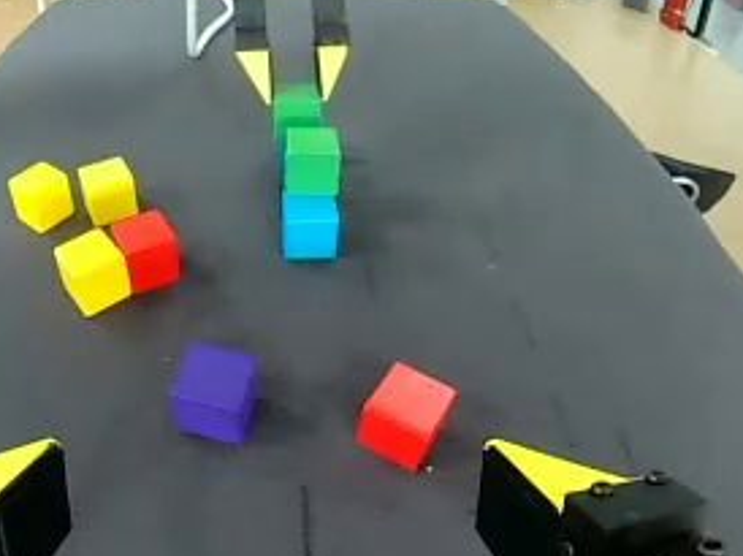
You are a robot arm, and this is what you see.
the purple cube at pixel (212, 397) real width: 3 cm.
